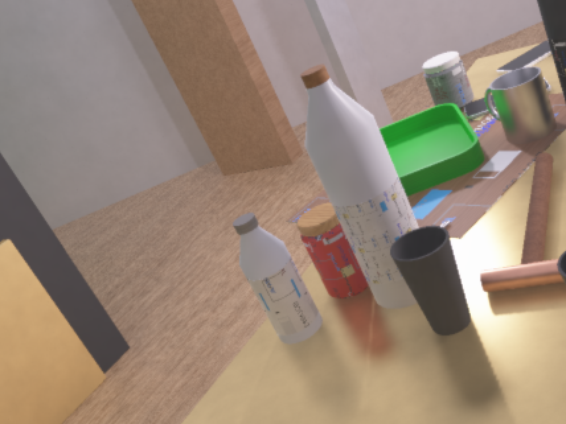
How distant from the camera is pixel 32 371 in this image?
2119 millimetres

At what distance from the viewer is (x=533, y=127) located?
1.057m

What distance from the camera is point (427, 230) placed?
0.744 metres

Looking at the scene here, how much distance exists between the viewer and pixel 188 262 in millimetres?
2910

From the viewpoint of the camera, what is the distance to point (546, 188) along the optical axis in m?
0.887

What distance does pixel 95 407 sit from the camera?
2.180 meters
